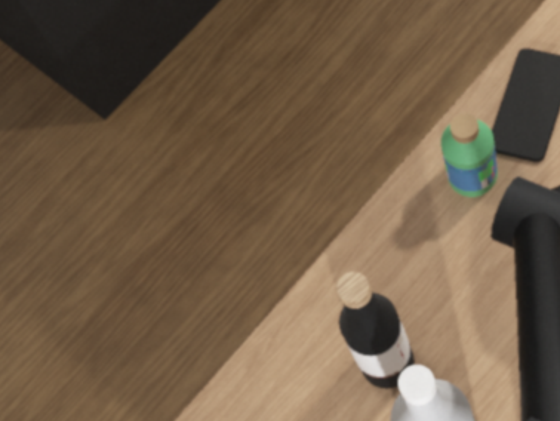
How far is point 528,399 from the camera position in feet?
2.956

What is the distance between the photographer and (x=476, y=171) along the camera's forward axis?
1.365 meters

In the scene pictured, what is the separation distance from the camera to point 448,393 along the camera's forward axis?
1.106 m

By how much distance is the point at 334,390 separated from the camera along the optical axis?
1.362 meters

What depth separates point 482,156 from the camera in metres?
1.347

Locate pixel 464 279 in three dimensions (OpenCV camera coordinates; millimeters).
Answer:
(206, 77, 1382)

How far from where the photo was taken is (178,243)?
228.4 centimetres

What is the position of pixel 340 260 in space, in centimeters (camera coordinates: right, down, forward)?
(6.8, 5.7, 142.6)

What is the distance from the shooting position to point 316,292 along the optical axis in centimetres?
141.5

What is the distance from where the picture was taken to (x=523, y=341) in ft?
3.146
